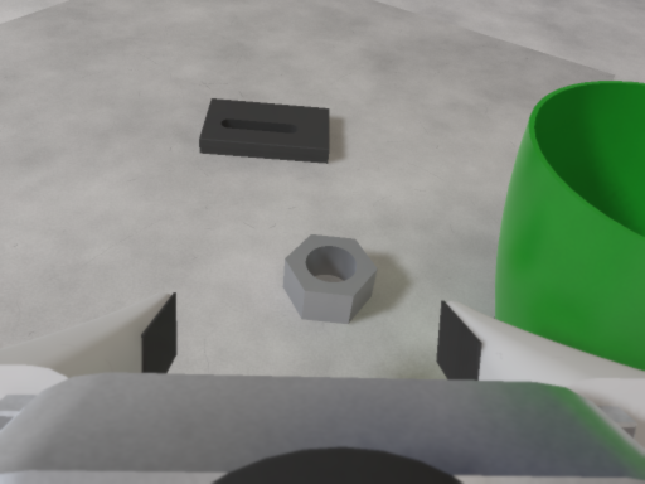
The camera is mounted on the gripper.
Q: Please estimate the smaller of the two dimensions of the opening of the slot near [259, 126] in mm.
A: around 9 mm
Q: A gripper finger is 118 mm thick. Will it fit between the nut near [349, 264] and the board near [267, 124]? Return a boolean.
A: false
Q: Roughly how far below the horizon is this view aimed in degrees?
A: around 43 degrees
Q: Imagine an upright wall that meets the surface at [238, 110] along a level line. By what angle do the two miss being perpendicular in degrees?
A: around 0 degrees
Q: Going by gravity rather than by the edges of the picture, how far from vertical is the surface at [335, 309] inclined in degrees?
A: around 0 degrees
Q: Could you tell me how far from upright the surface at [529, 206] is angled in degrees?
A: around 4 degrees
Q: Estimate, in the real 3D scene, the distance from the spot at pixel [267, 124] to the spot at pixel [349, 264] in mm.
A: around 115 mm
